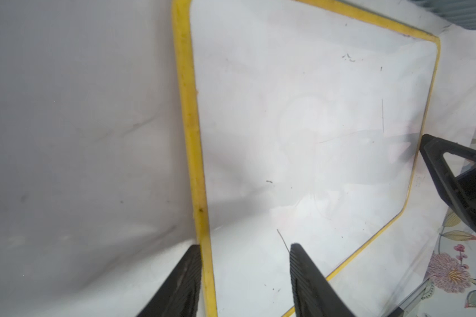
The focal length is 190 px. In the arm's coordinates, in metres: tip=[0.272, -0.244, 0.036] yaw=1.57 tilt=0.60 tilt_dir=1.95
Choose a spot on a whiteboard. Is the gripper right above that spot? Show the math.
Whiteboard: pixel (312, 83)
Going straight down, the gripper lands at: (228, 230)
Offset right in the image ~ 0.054 m
Offset up in the image ~ 0.080 m
Image right, in the arm's axes = (cos(yaw), sin(yaw)) = (cos(1.57), sin(1.57)) = (0.001, 1.000)
Image up, in the arm's axes = (-sin(yaw), cos(yaw)) = (-1.000, 0.001)
Move = offset right * image right + offset up * image up = 0.054 * (0.001, 1.000) + 0.080 * (-1.000, 0.001) = (-0.080, 0.054) m
New position = tip + move = (0.272, -0.244) + (-0.080, 0.054) = (0.192, -0.190) m
Length of the move = sqrt((-0.080)**2 + 0.054**2) = 0.097 m
Lined up (within 0.02 m)? 0.097 >= 0.02, so no
